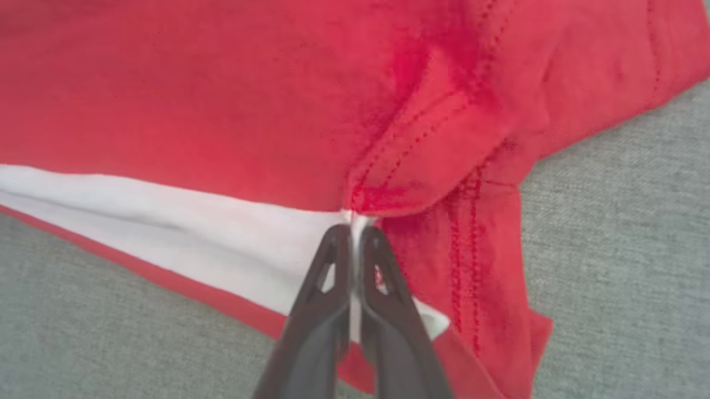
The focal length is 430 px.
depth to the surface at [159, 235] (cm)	14
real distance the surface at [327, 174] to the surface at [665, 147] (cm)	10
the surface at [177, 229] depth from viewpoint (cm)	13
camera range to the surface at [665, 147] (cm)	12
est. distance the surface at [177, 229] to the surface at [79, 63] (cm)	7
